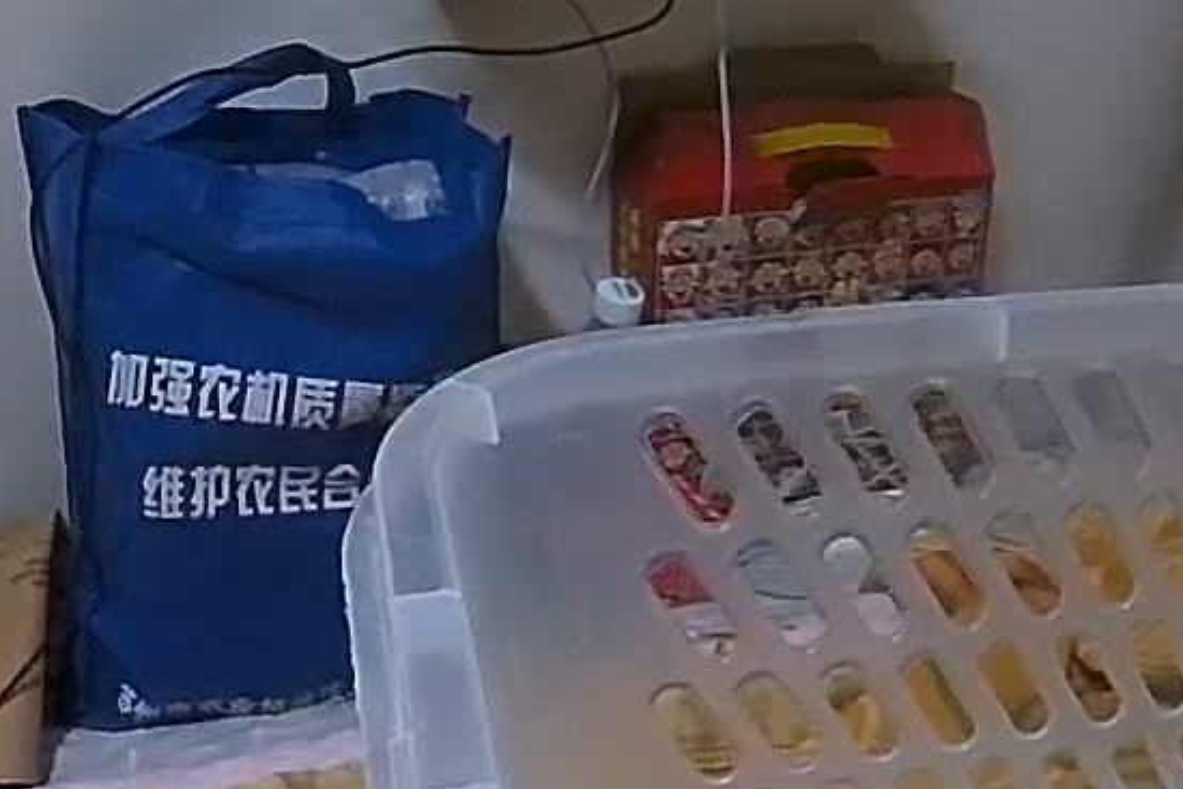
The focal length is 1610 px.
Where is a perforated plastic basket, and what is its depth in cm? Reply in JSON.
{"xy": [1046, 609], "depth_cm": 27.2}
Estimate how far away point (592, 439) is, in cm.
25.5
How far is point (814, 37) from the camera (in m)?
0.979
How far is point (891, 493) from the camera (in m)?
0.265
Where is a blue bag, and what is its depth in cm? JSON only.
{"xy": [259, 289], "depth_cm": 79.9}
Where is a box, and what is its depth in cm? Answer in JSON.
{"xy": [857, 181], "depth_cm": 98.3}
